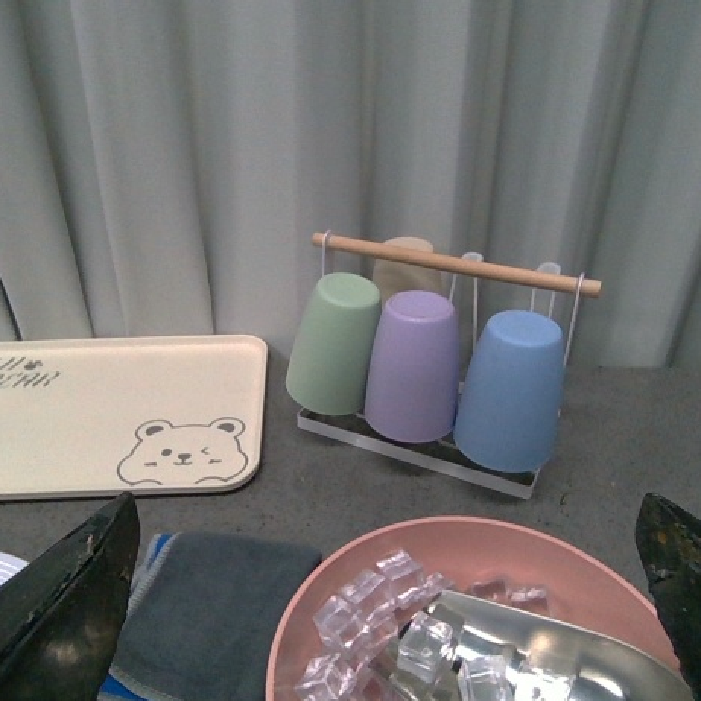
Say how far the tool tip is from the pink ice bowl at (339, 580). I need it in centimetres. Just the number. 24.3
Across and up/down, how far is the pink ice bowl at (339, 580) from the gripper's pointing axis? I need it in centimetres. left 0.1, down 19.1
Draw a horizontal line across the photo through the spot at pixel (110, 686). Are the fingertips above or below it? above
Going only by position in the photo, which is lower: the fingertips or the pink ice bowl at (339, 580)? the pink ice bowl at (339, 580)
